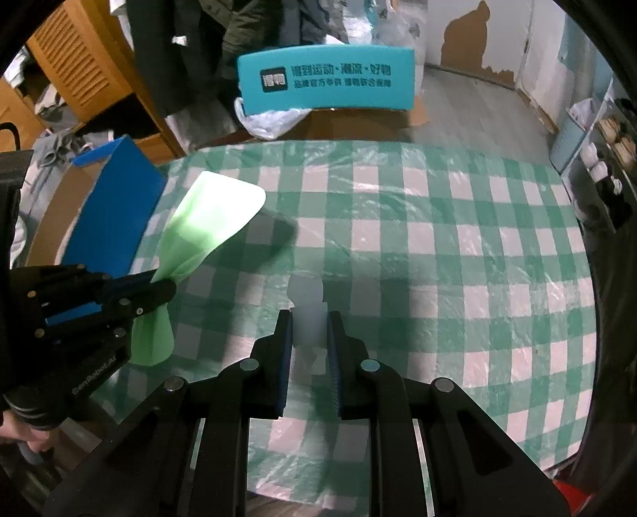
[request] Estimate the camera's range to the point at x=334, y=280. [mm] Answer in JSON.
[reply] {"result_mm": 239}
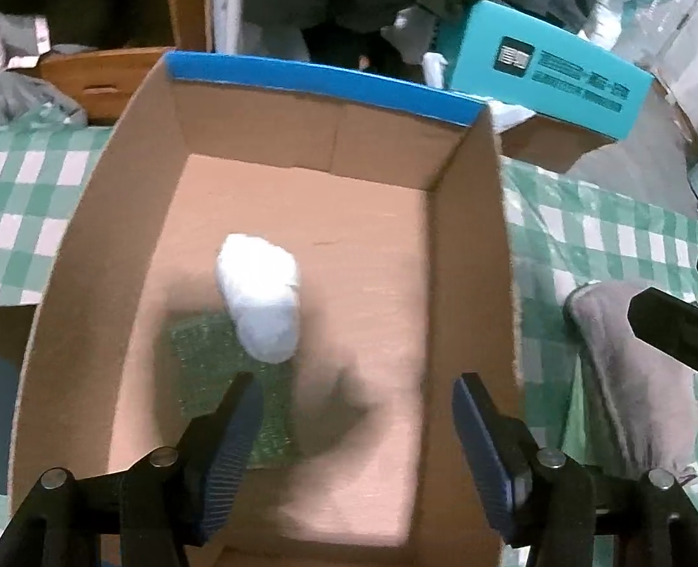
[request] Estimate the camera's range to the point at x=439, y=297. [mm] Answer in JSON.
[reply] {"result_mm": 280}
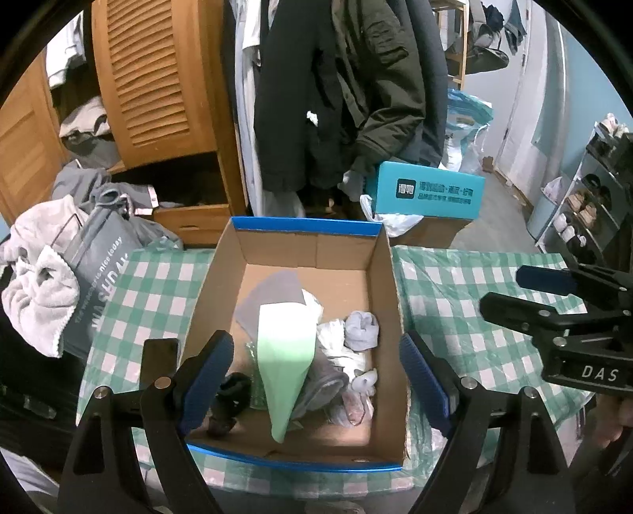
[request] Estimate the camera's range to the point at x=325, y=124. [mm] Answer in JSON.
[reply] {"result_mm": 523}
